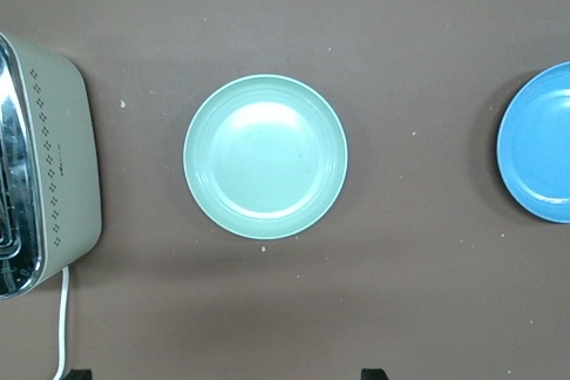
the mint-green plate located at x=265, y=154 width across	19.9 cm
